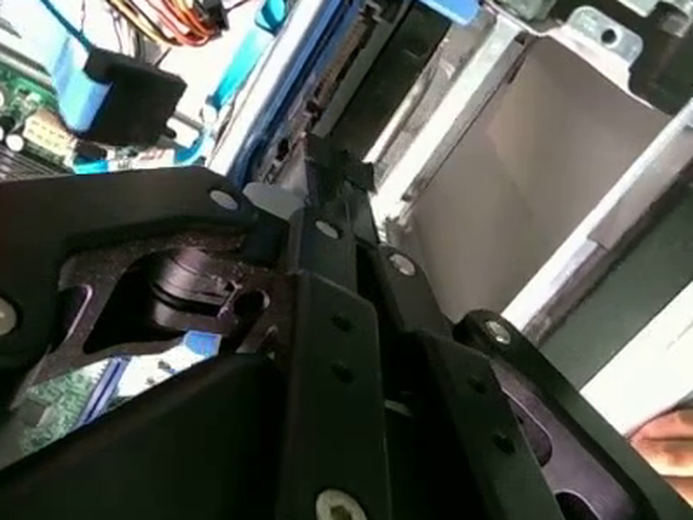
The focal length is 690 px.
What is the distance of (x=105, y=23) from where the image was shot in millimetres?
281

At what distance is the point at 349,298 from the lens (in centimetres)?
10.0

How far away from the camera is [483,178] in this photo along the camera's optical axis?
27.8cm

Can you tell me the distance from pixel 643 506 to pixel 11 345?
0.08 metres

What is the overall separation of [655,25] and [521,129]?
12.0 cm

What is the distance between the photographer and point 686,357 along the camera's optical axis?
1.303 feet

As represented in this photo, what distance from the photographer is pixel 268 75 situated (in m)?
0.16

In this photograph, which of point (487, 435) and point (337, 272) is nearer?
point (487, 435)

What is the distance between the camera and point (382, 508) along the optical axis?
69mm

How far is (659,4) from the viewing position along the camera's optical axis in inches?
5.42

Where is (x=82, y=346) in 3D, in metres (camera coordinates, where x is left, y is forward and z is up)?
(0.039, 0.099, -0.013)

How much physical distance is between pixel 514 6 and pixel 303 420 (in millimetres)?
108

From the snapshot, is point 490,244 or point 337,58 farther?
point 490,244

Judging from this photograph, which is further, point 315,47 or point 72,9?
point 72,9

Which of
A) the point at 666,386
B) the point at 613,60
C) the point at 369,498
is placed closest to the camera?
the point at 369,498

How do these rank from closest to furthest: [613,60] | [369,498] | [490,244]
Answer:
[369,498] < [613,60] < [490,244]

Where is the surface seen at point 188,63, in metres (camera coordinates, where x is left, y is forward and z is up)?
(0.069, 0.290, 0.085)

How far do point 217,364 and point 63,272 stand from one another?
0.02 metres

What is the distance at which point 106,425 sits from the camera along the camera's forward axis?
70 millimetres

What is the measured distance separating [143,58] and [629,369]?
1.012 ft

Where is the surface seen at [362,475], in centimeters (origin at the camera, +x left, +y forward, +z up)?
(-0.1, 7.1, -2.2)

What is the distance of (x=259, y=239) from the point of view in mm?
117

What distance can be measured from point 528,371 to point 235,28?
8.38 inches
